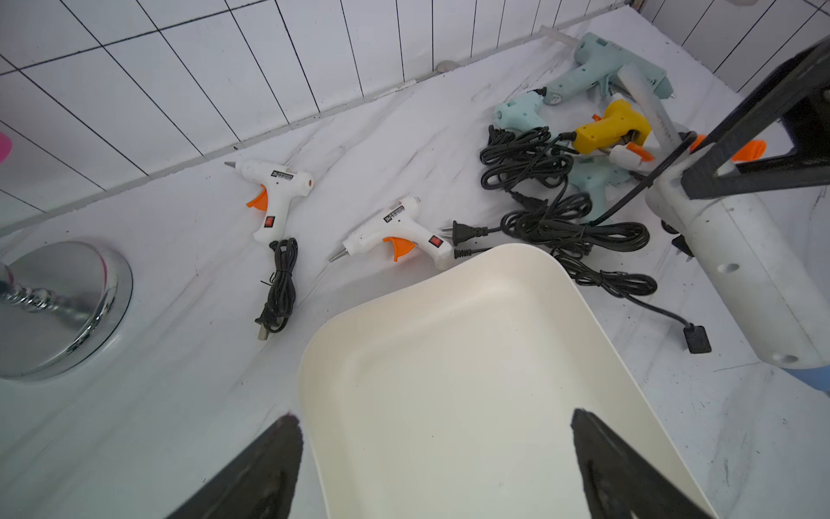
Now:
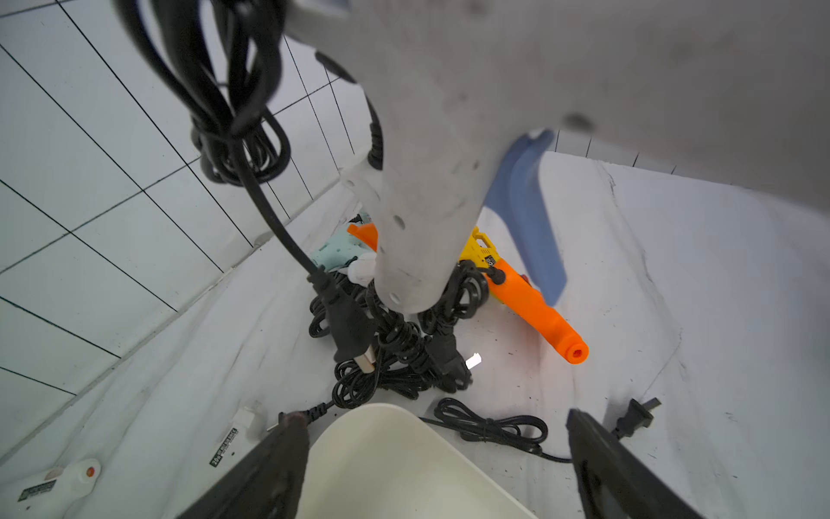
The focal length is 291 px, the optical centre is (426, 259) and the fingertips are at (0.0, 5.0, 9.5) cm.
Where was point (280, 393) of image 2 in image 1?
[438, 204]
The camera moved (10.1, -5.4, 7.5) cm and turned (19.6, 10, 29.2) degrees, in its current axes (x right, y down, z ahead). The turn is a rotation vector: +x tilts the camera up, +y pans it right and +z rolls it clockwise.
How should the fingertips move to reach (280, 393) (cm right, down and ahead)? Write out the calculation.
Same point in image 1: (438, 204)
Lens distortion: small
With the camera's turn undone = (438, 204) rotated by (-19.6, -10, -29.2) degrees = (385, 315)
Disparity in x = 385 - 280 = 105 px
Pixels from centre = 385 - 426 = -41 px
Depth = (focal length * move right - pixels from centre * move ahead) / disparity = (291 * 10.1 - (-41) * 7.5) / 105 = (2939.1 - (-307.5)) / 105 = 3246.6 / 105 = 30.9 cm
Right of the camera ≈ -15.5 cm
Down from the camera ≈ 13.3 cm
From the fingertips = (right, down, depth) - fingertips = (-15.5, 13.3, 30.9) - (0.0, 5.0, 9.5) = (-15.5, 8.3, 21.4) cm
If I closed now, would that point be between the fingertips? no
